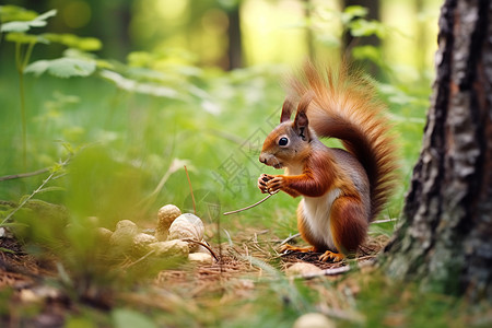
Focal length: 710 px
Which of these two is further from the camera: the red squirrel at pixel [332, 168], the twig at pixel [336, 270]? The red squirrel.
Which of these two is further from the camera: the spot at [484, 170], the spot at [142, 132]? The spot at [142, 132].
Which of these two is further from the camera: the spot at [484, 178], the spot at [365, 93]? The spot at [365, 93].
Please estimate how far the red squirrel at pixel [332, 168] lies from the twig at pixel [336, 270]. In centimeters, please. 15.3 centimeters.
